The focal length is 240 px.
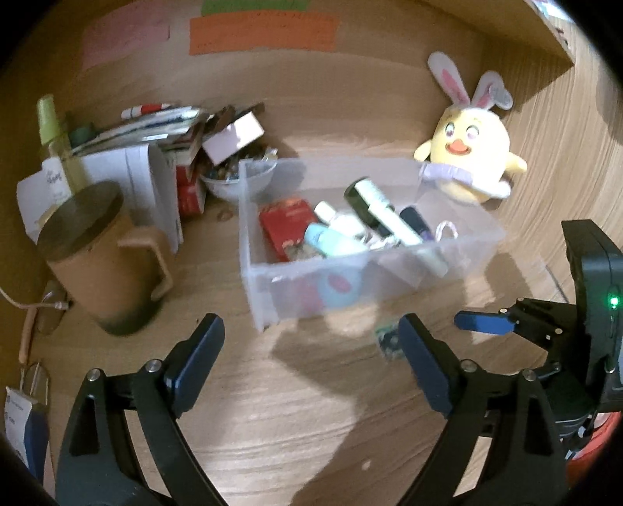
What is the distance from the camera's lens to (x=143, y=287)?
0.531 ft

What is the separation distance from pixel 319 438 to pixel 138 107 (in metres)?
0.426

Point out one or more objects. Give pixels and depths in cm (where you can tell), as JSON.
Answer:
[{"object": "brown lidded mug", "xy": [101, 256]}, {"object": "small bowl", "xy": [234, 185]}, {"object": "clear plastic bin", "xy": [460, 253]}, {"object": "yellow bunny plush", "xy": [469, 155], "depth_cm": 29.3}, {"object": "red packet", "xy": [286, 228], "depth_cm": 24.5}]

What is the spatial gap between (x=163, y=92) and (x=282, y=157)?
0.722 feet

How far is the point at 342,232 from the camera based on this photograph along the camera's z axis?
0.223 m

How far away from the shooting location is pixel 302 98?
305 mm

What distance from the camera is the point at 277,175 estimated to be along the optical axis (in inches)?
10.38

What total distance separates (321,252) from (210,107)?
26.3 centimetres

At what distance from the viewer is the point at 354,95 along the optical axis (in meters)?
0.319

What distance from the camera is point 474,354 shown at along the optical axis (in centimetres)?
17.3

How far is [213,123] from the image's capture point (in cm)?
26.3

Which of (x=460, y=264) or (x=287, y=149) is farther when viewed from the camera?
(x=287, y=149)

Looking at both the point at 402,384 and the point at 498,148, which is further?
the point at 498,148

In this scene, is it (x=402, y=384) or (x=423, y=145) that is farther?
(x=423, y=145)

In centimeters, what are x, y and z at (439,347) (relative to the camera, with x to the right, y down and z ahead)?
(5.0, 3.7, 7.7)

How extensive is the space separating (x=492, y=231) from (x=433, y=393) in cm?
22.5

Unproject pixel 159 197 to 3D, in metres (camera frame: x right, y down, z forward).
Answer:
(-0.146, -0.052, 0.193)

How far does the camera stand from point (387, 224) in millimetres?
240
